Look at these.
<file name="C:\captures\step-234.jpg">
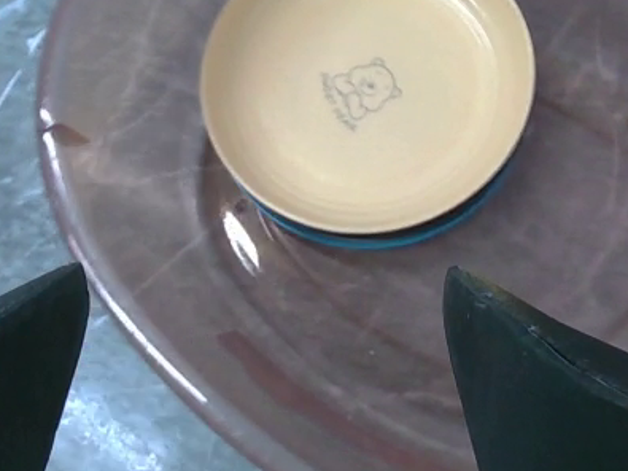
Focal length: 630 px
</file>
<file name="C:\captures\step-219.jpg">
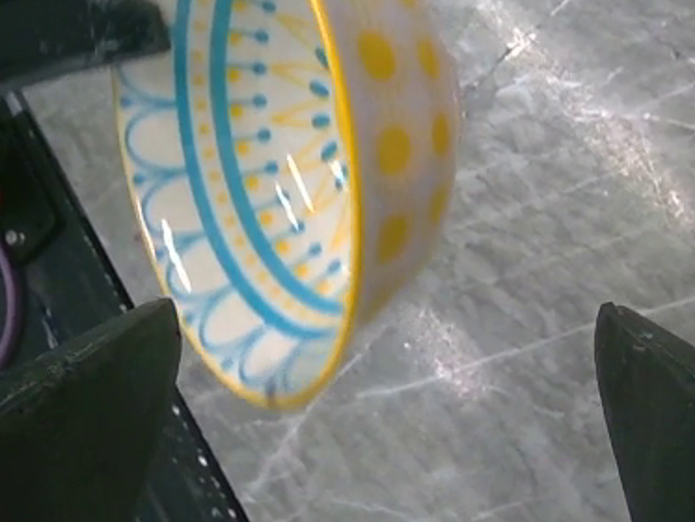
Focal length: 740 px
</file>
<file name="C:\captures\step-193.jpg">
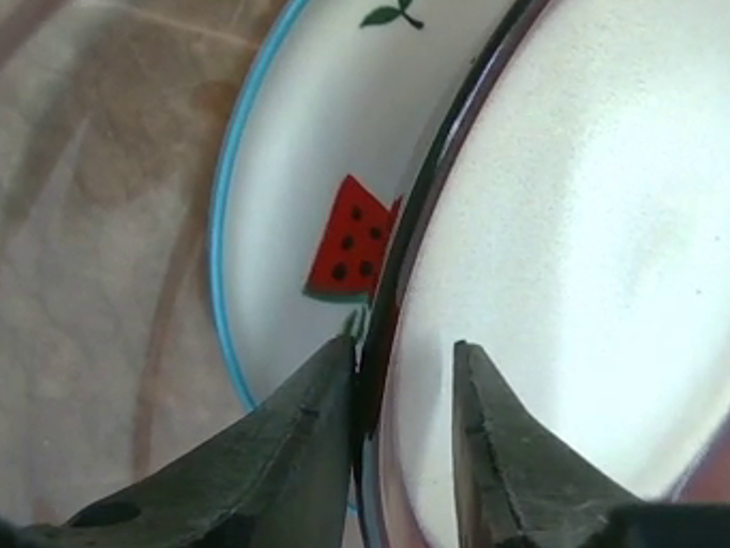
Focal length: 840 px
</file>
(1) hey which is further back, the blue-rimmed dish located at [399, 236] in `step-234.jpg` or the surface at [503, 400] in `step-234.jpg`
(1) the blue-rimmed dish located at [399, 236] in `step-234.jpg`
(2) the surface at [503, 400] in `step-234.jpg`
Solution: 1
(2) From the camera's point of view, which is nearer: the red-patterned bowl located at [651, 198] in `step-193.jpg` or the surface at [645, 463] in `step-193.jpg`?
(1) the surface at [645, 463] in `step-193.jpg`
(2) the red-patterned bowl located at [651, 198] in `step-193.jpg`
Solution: 2
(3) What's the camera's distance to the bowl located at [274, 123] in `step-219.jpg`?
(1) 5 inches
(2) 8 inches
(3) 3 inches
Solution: 2
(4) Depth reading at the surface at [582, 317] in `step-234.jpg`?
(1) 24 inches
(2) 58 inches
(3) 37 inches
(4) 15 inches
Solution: 4
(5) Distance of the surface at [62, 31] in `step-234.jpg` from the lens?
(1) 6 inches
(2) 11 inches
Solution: 2
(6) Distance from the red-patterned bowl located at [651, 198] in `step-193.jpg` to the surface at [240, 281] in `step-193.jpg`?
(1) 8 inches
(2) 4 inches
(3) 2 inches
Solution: 2
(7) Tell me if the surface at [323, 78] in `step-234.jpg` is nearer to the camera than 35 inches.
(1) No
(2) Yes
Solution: 2
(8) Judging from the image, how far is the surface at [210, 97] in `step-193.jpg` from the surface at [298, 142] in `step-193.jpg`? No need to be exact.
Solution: 1 inch.
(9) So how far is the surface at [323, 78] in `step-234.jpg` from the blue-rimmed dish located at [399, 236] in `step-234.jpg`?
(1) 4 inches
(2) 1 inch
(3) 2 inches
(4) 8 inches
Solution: 1
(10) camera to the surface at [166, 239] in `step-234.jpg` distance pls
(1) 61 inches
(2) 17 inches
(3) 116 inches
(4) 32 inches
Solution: 2
